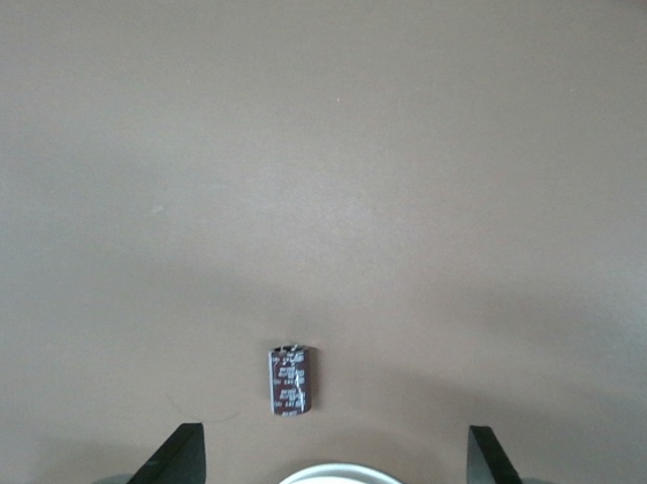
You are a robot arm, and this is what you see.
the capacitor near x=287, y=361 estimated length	0.05 m
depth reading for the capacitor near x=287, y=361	0.32 m
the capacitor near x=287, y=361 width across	0.03 m
